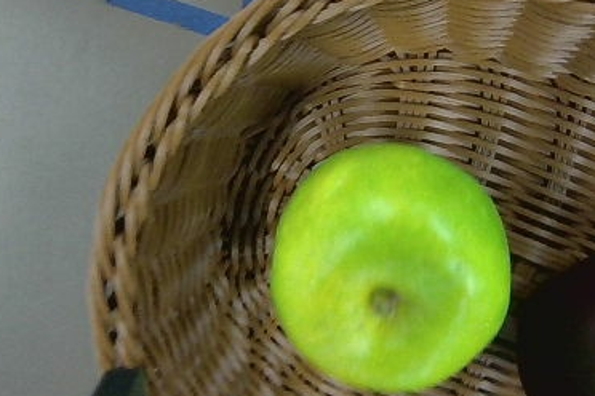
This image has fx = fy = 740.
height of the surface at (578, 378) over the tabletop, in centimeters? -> It's 7.3cm up.
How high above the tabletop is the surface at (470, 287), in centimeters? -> Its height is 8.4cm.
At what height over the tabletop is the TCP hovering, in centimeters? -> The drop is 15.4cm.
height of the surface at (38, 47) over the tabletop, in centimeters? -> Its height is 0.0cm.
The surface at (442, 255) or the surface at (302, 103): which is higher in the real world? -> The surface at (442, 255) is higher.
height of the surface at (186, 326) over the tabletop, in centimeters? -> Its height is 3.8cm.
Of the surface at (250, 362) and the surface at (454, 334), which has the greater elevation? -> The surface at (454, 334) is higher.
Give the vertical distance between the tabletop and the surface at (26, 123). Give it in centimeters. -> Its height is 0.0cm.
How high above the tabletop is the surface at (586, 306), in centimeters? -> Its height is 6.3cm.
